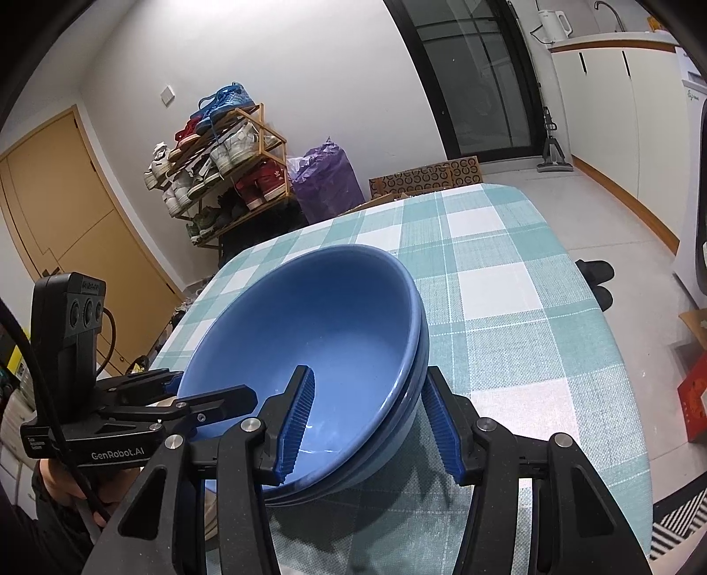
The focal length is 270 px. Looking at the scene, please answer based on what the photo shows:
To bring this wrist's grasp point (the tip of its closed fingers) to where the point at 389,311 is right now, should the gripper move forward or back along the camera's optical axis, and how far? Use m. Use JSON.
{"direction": "forward", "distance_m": 0.041}

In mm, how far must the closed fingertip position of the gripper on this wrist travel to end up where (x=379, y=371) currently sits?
48

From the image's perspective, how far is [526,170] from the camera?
4.721 feet

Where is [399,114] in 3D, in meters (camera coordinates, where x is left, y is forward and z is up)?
(-0.138, 0.921, 0.799)

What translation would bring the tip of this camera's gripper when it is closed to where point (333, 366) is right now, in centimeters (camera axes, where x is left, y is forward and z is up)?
(2.6, 7.5, -1.0)

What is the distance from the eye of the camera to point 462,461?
66mm

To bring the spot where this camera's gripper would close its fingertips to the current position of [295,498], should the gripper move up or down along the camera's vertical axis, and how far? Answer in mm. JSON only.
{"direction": "down", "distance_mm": 39}

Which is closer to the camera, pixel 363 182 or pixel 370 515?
pixel 370 515

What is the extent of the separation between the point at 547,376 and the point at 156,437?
0.814 feet

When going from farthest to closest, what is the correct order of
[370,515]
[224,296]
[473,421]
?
[224,296], [370,515], [473,421]

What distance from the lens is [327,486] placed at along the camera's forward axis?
0.285 feet

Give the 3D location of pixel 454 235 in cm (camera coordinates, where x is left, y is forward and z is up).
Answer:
(-12.1, 34.7, 9.6)

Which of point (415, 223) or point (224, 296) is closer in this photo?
point (415, 223)

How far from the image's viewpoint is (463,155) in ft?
5.076

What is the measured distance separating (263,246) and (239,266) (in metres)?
0.077

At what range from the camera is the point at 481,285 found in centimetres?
26.1

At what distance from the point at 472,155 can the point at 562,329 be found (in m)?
1.786

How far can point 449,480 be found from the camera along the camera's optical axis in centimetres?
14.4

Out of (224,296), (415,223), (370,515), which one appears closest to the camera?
(370,515)

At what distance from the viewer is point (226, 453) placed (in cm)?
6.2

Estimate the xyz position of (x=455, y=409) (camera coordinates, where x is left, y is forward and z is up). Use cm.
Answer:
(-3.1, 8.7, -3.6)

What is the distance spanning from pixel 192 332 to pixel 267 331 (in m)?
0.338

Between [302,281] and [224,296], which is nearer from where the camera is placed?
[302,281]

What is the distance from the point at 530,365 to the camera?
179 millimetres

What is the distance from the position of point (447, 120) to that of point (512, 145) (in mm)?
484

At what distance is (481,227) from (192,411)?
37.6 centimetres

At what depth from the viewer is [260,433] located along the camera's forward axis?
0.074m
